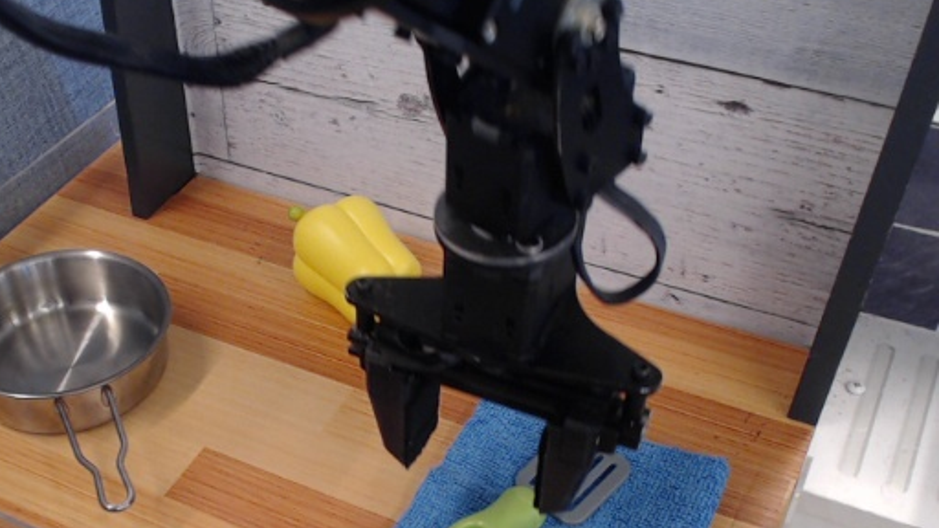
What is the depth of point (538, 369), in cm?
33.3
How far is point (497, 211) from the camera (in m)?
0.30
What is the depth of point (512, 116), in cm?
28.3
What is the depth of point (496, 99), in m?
0.29
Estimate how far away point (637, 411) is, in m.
0.34
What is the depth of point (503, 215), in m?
0.29
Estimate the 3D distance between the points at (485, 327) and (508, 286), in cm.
1.9
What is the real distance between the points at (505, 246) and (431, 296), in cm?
5.7
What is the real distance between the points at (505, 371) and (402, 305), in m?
0.04
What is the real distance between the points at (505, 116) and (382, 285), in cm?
8.9
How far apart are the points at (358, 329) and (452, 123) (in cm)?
9.9
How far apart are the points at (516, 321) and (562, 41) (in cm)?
9.3
